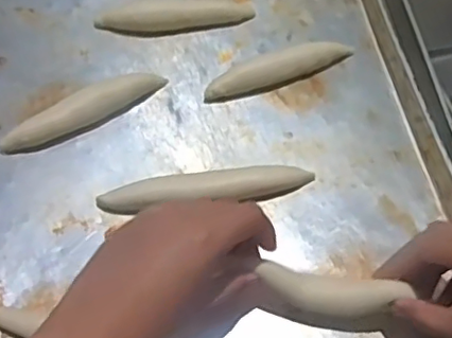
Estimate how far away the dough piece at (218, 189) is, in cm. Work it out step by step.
Opposite edges: (95, 200), (314, 177)
True size ≈ 16.6 cm
Size in pixels = √((314 − 95)² + (200 − 177)²) = 220 px
Focal length ≈ 620 px
Depth = focal length × true size / size in pixels = 620 × 16.6 / 220 = 46.8 cm
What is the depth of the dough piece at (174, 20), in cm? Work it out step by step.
Opposite edges: (94, 23), (254, 9)
True size ≈ 14.1 cm
Size in pixels = √((254 − 94)² + (23 − 9)²) = 161 px
Depth = focal length × true size / size in pixels = 620 × 14.1 / 161 = 54.3 cm
